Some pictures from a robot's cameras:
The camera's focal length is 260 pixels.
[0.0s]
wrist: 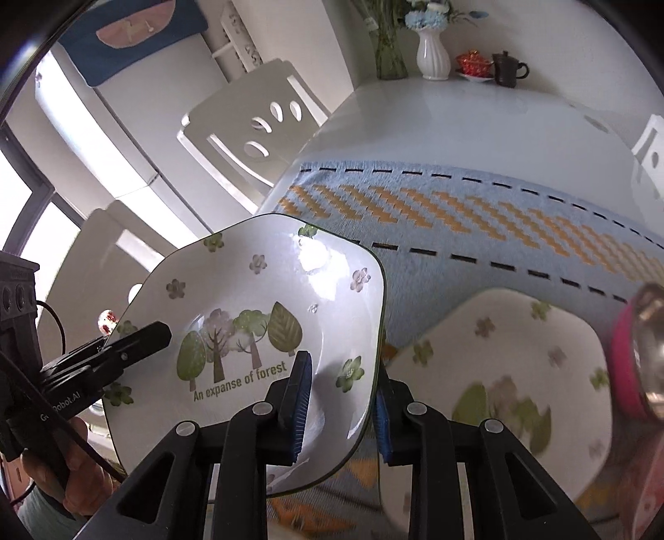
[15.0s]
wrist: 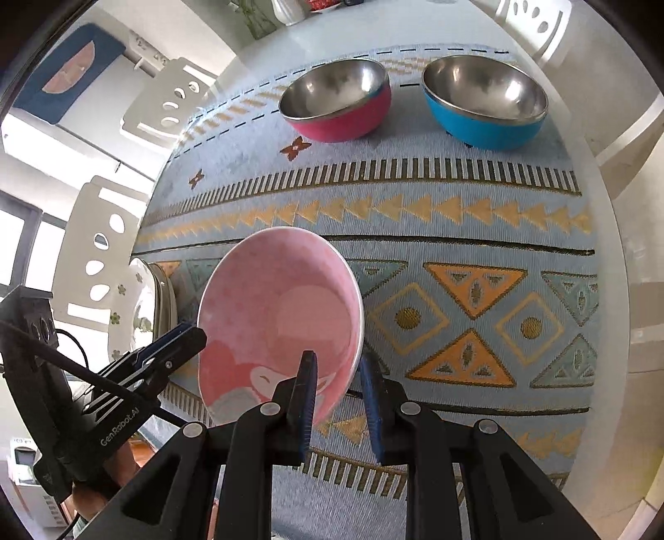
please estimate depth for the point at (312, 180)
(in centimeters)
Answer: The point at (312, 180) sits 25.1 cm from the camera.
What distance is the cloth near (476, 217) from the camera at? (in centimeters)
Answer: The distance between the camera and the cloth near (476, 217) comes out to 18.1 cm.
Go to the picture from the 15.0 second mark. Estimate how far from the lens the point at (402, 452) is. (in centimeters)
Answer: The distance from the camera to the point at (402, 452) is 6.6 cm.
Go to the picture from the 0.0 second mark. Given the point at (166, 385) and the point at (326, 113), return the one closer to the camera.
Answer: Of the point at (166, 385) and the point at (326, 113), the camera is closer to the point at (166, 385).
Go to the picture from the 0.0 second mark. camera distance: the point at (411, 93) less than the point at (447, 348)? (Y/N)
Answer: N
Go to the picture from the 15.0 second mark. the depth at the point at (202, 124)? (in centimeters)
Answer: Measured from the camera, the point at (202, 124) is 41.6 cm away.
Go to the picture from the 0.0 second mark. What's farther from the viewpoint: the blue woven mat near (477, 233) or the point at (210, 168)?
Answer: Of the blue woven mat near (477, 233) and the point at (210, 168), the one sitting further away is the point at (210, 168).
